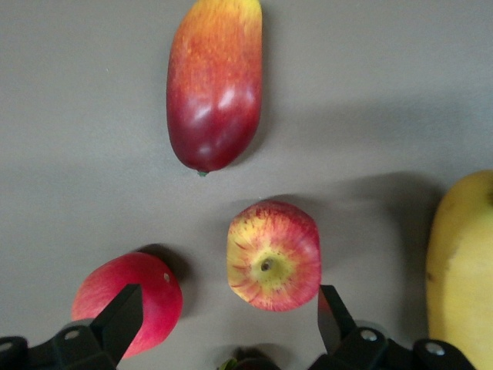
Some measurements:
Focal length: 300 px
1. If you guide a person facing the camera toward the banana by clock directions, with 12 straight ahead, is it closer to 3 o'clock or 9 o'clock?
9 o'clock
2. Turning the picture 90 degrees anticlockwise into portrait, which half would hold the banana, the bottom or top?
top
